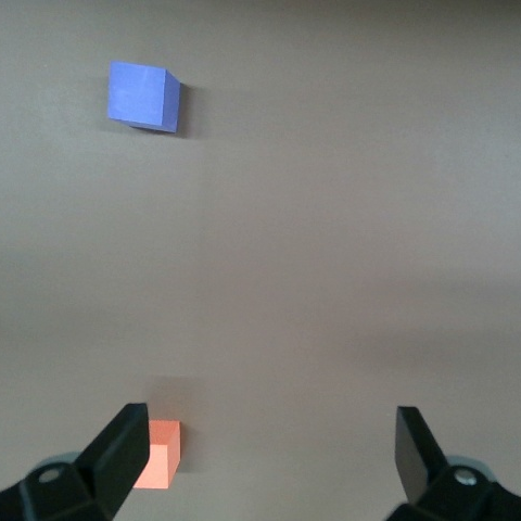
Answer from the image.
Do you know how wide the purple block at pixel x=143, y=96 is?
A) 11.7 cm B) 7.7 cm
B
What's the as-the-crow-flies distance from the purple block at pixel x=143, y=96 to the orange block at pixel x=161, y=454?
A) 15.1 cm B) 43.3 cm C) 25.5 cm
B
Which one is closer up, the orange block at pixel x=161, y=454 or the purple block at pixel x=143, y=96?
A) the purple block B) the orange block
A
